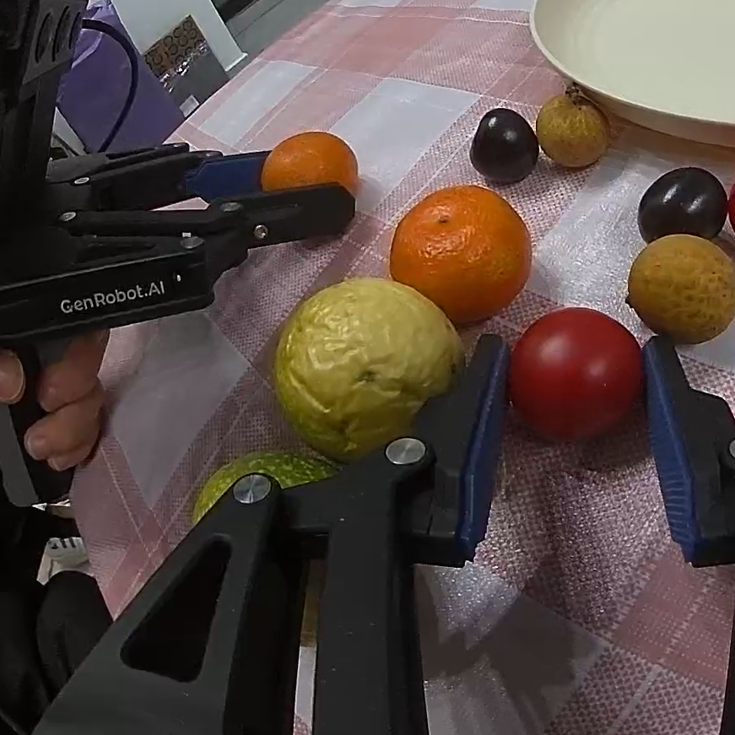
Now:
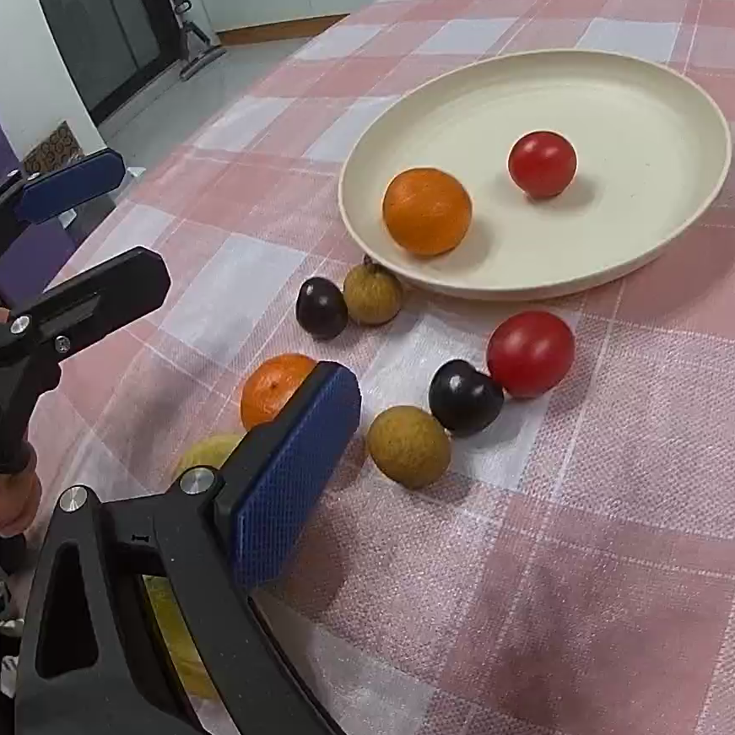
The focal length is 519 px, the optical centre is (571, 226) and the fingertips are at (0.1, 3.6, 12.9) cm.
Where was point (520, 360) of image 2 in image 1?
out of view
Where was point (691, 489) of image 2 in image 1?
out of view
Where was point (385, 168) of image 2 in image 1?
[583, 7]
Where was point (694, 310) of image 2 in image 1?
out of view
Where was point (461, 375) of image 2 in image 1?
[707, 201]
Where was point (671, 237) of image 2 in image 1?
out of view
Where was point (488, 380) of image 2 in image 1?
[734, 230]
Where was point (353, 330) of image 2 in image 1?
[542, 174]
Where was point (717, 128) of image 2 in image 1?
out of view
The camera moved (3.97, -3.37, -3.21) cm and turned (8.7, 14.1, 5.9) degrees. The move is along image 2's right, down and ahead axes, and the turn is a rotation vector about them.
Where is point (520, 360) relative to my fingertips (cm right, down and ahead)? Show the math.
Match in image 1: out of view, so can't triangulate
Depth by eye ~ 17.2 cm
Right of the camera ~ -1.7 cm
Down from the camera ~ 4.6 cm
Offset = (right, down, depth) - fingertips = (-1.7, 4.6, 17.2) - (0.1, 3.6, 12.9) = (-1.8, 1.0, 4.3) cm
Between the fingers? no
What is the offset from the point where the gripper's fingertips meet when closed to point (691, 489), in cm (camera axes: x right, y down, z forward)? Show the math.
Match in image 1: out of view, so can't triangulate
Depth by eye ~ 15.3 cm
Right of the camera ~ 4.0 cm
Down from the camera ~ 8.7 cm
Offset = (right, down, depth) - fingertips = (4.0, 8.7, 15.3) - (0.1, 3.6, 12.9) = (3.9, 5.1, 2.4) cm
Between the fingers? no
